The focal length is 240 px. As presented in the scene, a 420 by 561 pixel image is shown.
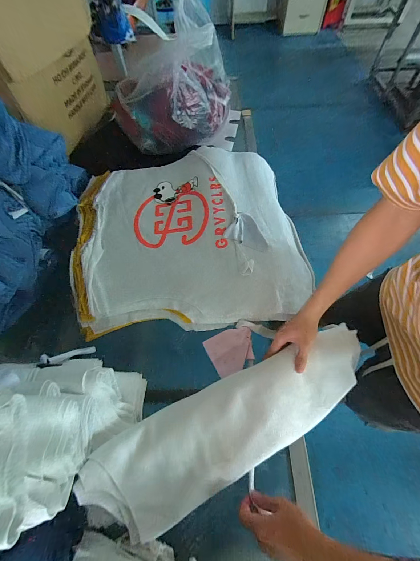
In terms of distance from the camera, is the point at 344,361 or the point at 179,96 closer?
the point at 344,361

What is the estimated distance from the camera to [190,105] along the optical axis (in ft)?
2.699

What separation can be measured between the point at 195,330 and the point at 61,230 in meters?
0.522

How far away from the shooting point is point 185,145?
0.964 meters

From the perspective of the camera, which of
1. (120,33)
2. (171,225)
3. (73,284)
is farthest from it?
(120,33)

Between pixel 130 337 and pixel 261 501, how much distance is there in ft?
1.447

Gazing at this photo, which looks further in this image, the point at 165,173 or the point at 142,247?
the point at 165,173

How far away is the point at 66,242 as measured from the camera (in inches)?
29.63

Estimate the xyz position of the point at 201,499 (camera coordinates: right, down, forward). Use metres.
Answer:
(-0.016, 0.401, 0.437)

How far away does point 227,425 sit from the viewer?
46.6 cm

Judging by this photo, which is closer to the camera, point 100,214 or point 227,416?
point 227,416

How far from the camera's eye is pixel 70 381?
18.10 inches

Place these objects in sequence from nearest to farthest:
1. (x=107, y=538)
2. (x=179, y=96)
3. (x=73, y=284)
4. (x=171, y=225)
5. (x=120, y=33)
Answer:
(x=107, y=538)
(x=73, y=284)
(x=171, y=225)
(x=179, y=96)
(x=120, y=33)

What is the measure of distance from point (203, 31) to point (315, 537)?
3.917ft

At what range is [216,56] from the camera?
0.944 m

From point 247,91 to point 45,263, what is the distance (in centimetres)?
117.7

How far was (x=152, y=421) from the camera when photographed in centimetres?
47.9

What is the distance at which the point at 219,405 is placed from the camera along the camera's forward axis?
48.8 centimetres

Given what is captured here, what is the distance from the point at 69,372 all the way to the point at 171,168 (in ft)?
2.224

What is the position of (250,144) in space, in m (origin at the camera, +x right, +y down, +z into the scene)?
(0.217, -0.731, 1.285)

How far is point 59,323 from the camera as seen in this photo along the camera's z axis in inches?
28.00

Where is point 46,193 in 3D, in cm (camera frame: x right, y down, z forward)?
(-46.9, -25.1, 68.4)

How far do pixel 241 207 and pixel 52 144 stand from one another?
0.636 m
